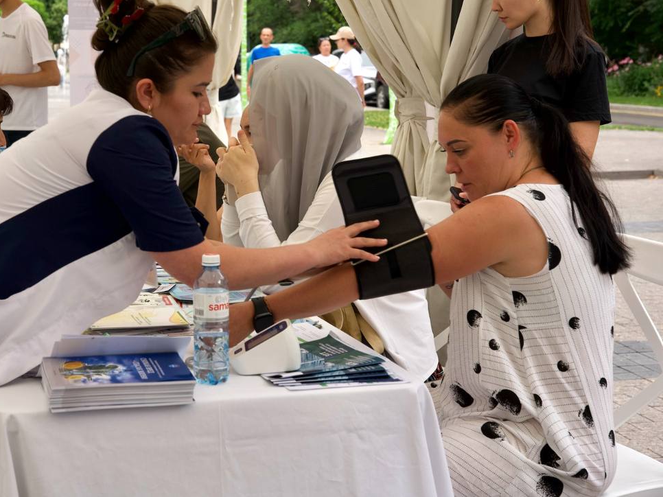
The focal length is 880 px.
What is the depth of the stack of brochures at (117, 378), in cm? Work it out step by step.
Edges: (40, 375), (189, 366)
Actual size ≈ 26.3 cm
Size in the image = √((189 − 40)² + (375 − 366)²) = 149 px
Depth = focal length × actual size ÷ size in the image = 880 × 26.3 ÷ 149 = 155.3 cm
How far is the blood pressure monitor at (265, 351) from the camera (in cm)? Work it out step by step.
Edges: (230, 349), (300, 349)
Actual size ≈ 13.5 cm
Size in the image = 300 − 230 = 70 px
Depth = focal length × actual size ÷ size in the image = 880 × 13.5 ÷ 70 = 169.7 cm
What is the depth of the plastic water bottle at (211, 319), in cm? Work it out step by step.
Edges: (211, 254), (211, 384)
Actual size ≈ 24.8 cm
Size in the image = 384 − 254 = 130 px
Depth = focal length × actual size ÷ size in the image = 880 × 24.8 ÷ 130 = 167.9 cm
